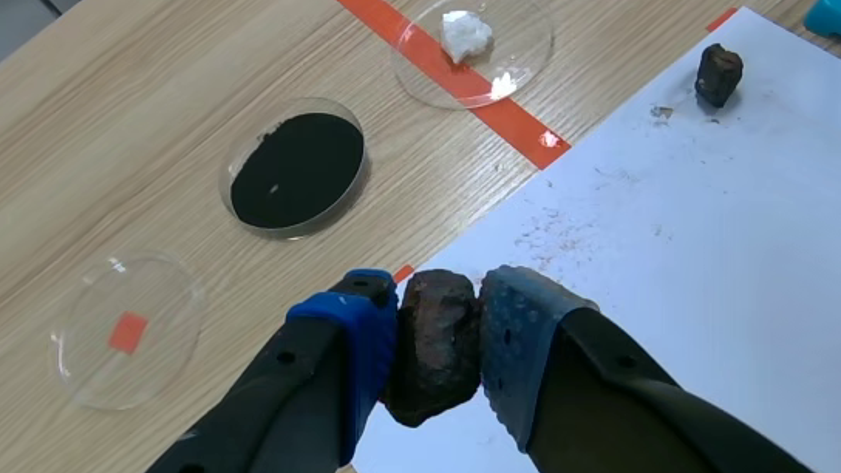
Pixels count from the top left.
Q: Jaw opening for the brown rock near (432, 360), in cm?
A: roughly 2.0cm
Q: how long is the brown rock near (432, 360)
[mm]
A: 37mm.
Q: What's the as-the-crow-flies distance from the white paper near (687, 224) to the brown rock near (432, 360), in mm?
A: ~190mm
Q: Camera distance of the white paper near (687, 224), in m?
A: About 0.275m from the camera.
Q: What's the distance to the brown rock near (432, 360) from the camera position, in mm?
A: About 143mm from the camera.
